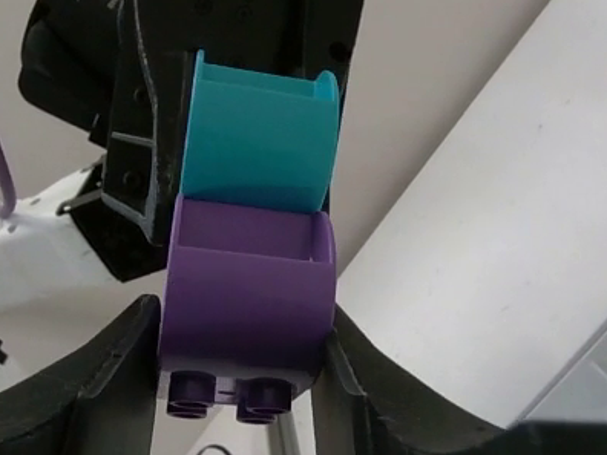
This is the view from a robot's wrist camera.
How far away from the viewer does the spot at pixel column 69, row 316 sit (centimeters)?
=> ~79.1 cm
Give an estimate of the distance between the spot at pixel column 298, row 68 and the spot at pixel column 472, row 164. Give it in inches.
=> ~19.1 in
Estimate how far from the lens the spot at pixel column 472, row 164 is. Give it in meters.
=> ~0.661 m
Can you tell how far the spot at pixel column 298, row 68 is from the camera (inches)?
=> ~8.3 in
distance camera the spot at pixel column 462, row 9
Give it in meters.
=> ~0.718 m
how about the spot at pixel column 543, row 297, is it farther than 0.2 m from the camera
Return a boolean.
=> true
